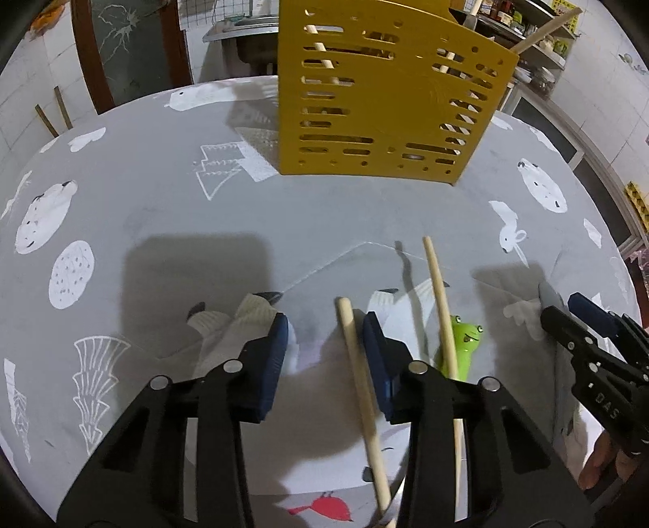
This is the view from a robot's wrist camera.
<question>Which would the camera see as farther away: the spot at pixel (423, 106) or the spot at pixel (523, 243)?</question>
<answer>the spot at pixel (523, 243)</answer>
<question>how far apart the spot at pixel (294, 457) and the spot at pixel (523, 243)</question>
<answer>23.0 cm</answer>
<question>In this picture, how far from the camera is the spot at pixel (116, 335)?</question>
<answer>10.4 cm</answer>
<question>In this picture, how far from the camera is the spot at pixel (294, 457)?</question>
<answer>9.0 cm</answer>
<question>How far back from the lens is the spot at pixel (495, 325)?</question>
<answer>13.1 cm</answer>
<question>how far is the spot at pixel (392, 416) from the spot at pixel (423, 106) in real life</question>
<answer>16.5 cm</answer>
